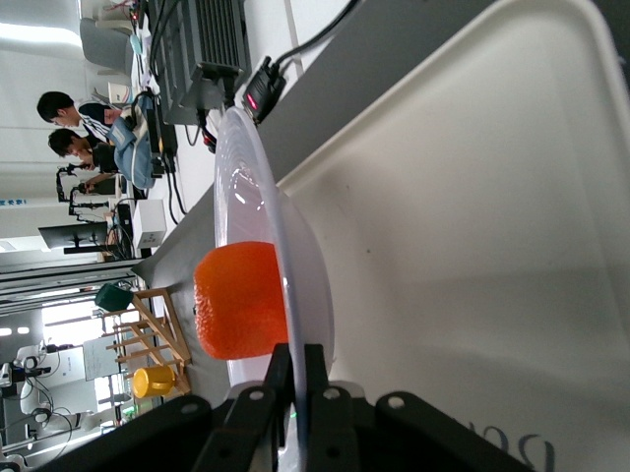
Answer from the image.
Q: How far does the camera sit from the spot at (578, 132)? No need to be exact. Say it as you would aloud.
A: one hundred forty-three millimetres
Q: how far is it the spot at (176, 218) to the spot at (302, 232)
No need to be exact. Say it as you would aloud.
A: seven hundred ninety-eight millimetres
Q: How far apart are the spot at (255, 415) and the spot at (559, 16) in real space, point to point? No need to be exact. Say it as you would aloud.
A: one hundred seventy-eight millimetres
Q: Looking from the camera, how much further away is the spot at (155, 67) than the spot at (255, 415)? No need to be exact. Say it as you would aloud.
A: five hundred millimetres
